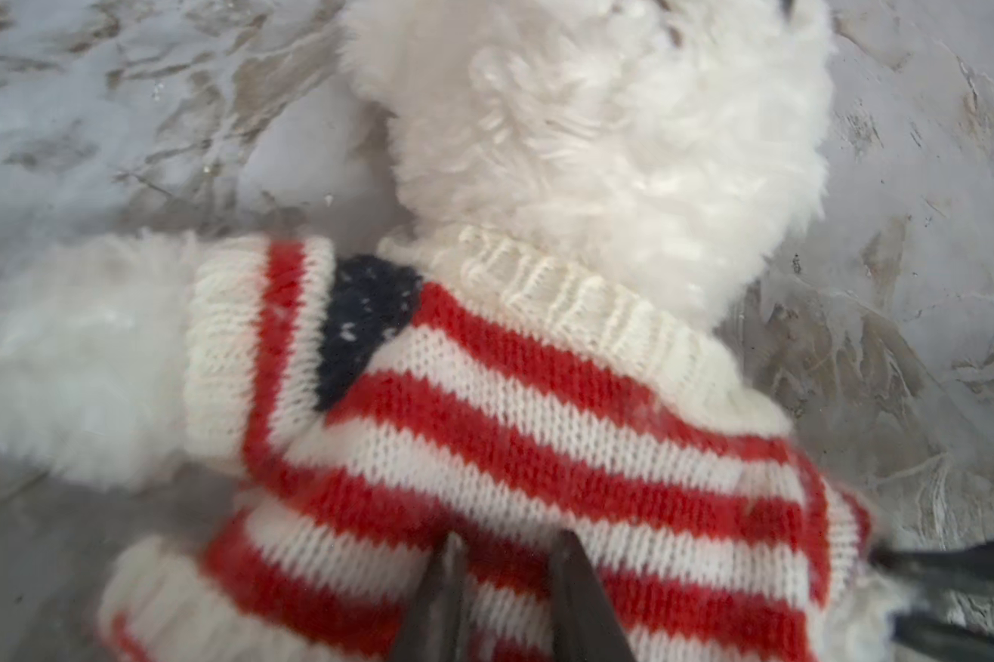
Prompt: In its own camera frame, must the tool tip rise or drop to point straight at the unheld teddy bear at (488, 382)?
Response: The answer is up.

Prompt: How far ahead, along the approach direction, is the striped knit sweater at (433, 389) from the gripper fingers in cm?
Response: Roughly 1.2 centimetres ahead of the tips.

Prompt: Is the closest approach of the TCP's axis to the striped sleeve at (261, 284) within 3 centimetres?
Response: No.

Prompt: What is the projected distance from the fingertips to the unheld teddy bear at (488, 382) along the approach direction in cm?
Response: It's 1.5 centimetres.

Prompt: Which way must you shift to be aligned with the striped knit sweater at (433, 389): left or right?
Response: Pretty sure it's left.

Prompt: Is moving up or moving down in the wrist cam view what aims the gripper at the striped knit sweater at (433, 389)?
Response: Should be up.

